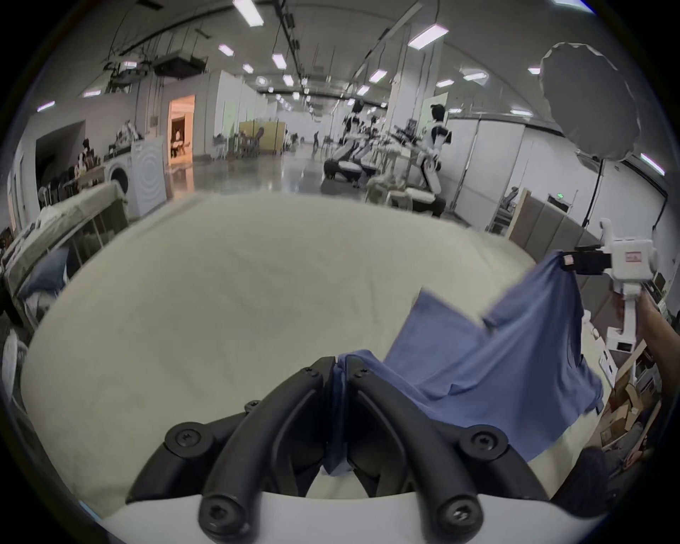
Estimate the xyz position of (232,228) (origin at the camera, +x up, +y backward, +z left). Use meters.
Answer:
(0.128, -0.522, 0.313)

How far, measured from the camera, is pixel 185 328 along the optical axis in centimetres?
24.8

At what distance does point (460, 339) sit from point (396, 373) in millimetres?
181

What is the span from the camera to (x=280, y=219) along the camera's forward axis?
62.0 cm

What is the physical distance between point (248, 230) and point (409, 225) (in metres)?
0.613

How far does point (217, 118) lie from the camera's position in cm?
430.4

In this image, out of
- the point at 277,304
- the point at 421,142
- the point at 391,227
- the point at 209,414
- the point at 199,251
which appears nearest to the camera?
the point at 209,414

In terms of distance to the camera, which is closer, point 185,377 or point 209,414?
point 209,414

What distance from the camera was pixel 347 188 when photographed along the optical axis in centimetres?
336.6

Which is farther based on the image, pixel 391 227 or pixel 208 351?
pixel 391 227

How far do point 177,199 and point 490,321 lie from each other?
122.5 cm

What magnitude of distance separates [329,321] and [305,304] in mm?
54

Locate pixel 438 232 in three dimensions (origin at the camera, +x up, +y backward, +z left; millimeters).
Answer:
(174, -794, -423)

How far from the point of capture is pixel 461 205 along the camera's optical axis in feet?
9.617

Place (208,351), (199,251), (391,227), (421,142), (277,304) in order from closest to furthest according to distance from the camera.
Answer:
(208,351), (277,304), (199,251), (391,227), (421,142)

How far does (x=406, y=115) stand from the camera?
171.90 inches

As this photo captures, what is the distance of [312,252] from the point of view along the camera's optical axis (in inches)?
19.02

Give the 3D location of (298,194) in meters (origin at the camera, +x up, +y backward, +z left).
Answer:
(0.362, -0.875, 0.195)

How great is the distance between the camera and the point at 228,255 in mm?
417

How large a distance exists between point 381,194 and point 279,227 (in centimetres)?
109.6

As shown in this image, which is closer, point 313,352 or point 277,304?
point 313,352

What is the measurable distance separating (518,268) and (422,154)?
206.8 centimetres

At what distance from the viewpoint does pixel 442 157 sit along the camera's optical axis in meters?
3.346
